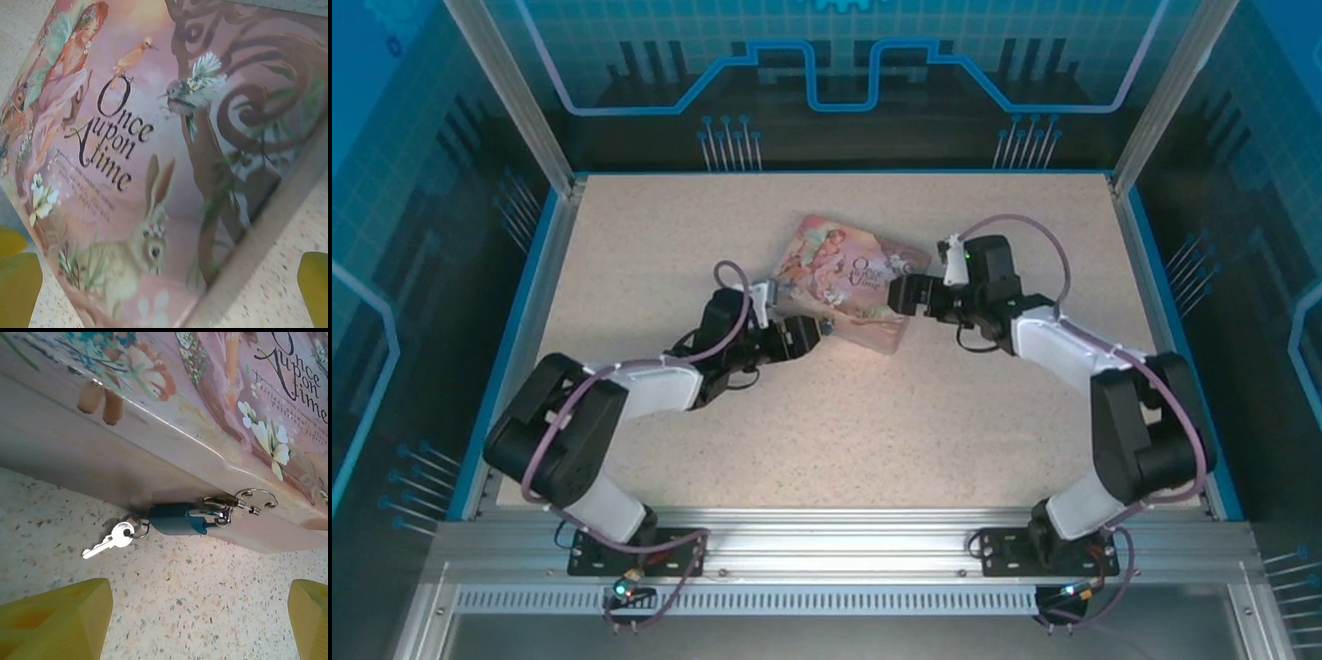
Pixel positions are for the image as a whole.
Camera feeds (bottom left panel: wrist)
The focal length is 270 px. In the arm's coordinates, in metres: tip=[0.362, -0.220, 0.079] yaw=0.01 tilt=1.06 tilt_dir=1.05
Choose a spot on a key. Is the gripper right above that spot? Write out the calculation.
Key: at (111, 541)
Where the gripper would land: (114, 595)
Gap right in the image ≈ -0.008 m
Gap up in the image ≈ 0.028 m
Image right, in the arm's axes = (cos(yaw), sin(yaw)) = (cos(0.01), sin(0.01)) = (1.000, 0.010)
Image up, in the arm's axes = (-sin(yaw), cos(yaw)) = (-0.010, 1.000)
Move = gap right × image right + gap up × image up = -0.008 × (1.000, 0.010) + 0.028 × (-0.010, 1.000) = (-0.008, 0.028) m
New position = tip + move = (0.362, -0.220) + (-0.008, 0.028) = (0.354, -0.192) m
Distance to move = √((-0.008)² + 0.028²) = 0.029 m
Lined up (within 0.02 m)? 0.029 ≥ 0.02, so no
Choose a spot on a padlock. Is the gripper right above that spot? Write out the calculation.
Padlock: at (178, 519)
Where the gripper would land: (114, 595)
Gap right in the image ≈ 0.011 m
Gap up in the image ≈ 0.036 m
Image right, in the arm's axes = (cos(yaw), sin(yaw)) = (cos(0.01), sin(0.01)) = (1.000, 0.010)
Image up, in the arm's axes = (-sin(yaw), cos(yaw)) = (-0.010, 1.000)
Move = gap right × image right + gap up × image up = 0.011 × (1.000, 0.010) + 0.036 × (-0.010, 1.000) = (0.011, 0.036) m
New position = tip + move = (0.362, -0.220) + (0.011, 0.036) = (0.373, -0.184) m
Distance to move = √(0.011² + 0.036²) = 0.038 m
Lined up (within 0.02 m)? 0.038 ≥ 0.02, so no
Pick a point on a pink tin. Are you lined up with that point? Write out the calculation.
Pink tin: at (251, 414)
Where the gripper would land: (114, 595)
Gap right in the image ≈ 0.012 m
Gap up in the image ≈ 0.072 m
Image right, in the arm's axes = (cos(yaw), sin(yaw)) = (cos(0.01), sin(0.01)) = (1.000, 0.010)
Image up, in the arm's axes = (-sin(yaw), cos(yaw)) = (-0.010, 1.000)
Move = gap right × image right + gap up × image up = 0.012 × (1.000, 0.010) + 0.072 × (-0.010, 1.000) = (0.011, 0.072) m
New position = tip + move = (0.362, -0.220) + (0.011, 0.072) = (0.373, -0.148) m
Distance to move = √(0.011² + 0.072²) = 0.073 m
Lined up (within 0.02 m)? 0.073 ≥ 0.02, so no
